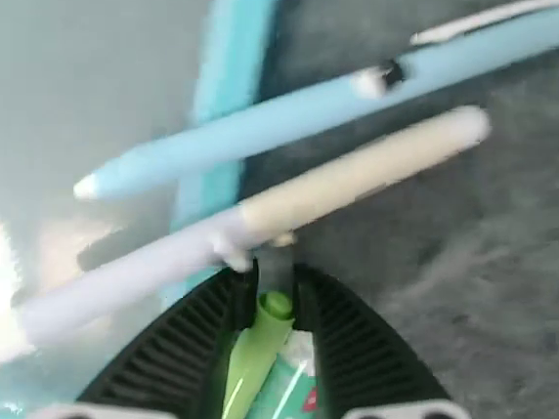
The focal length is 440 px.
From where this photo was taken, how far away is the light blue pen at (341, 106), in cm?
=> Around 11.0 cm.
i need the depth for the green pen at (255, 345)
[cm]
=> Roughly 12.6 cm.
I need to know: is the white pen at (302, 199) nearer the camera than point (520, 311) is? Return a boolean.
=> true
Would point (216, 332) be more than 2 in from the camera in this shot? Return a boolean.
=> true
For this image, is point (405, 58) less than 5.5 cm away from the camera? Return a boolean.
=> false
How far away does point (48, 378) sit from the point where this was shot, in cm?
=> Depth: 15.5 cm.
